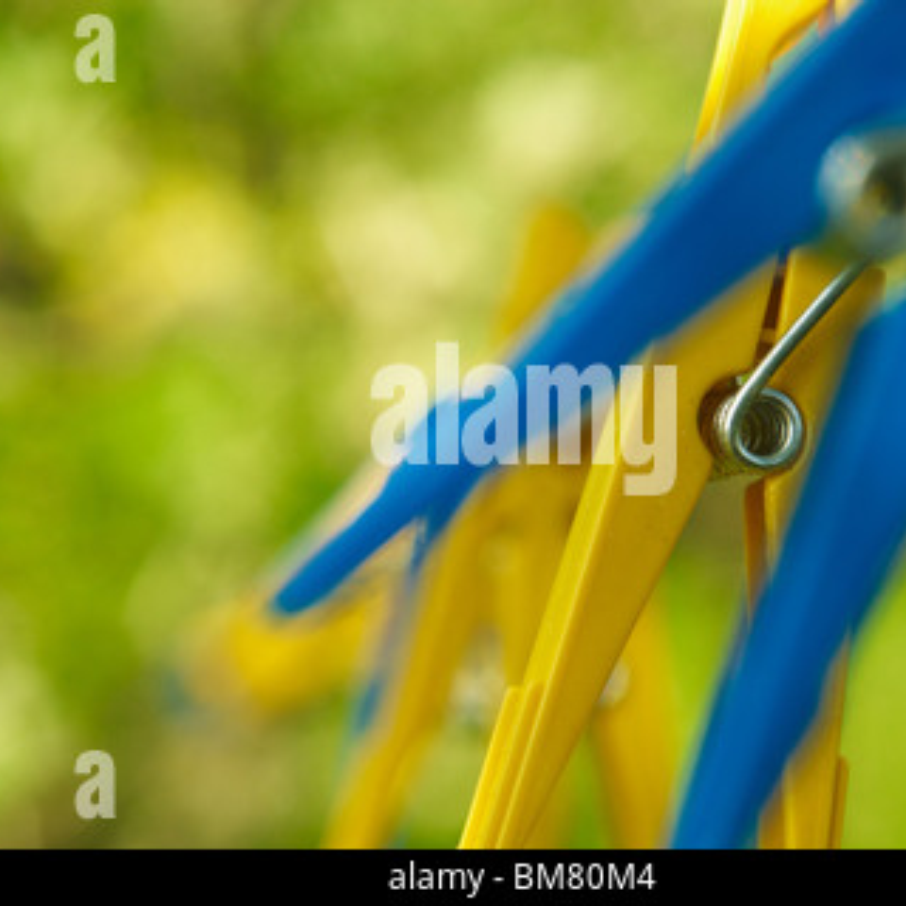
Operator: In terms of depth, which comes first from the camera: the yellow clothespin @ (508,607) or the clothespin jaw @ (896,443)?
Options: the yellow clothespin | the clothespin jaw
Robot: the clothespin jaw
